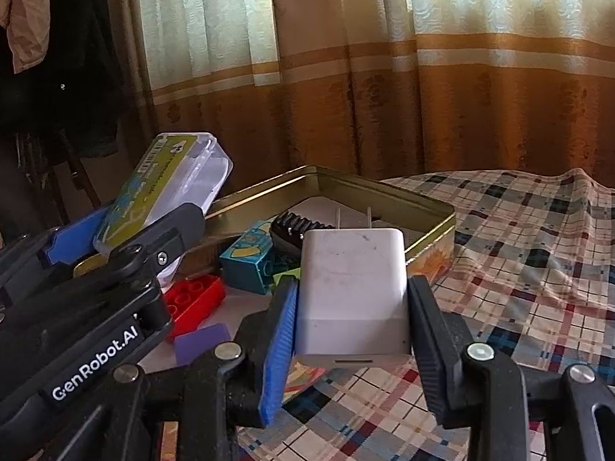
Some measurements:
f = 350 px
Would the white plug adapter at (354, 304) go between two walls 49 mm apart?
yes
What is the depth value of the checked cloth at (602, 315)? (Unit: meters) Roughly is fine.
0.20
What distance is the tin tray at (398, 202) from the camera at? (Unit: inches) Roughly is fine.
13
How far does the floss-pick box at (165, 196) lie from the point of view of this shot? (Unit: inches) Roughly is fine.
6
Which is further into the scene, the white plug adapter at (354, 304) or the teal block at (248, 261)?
teal block
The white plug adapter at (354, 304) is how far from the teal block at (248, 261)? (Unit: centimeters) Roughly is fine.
17
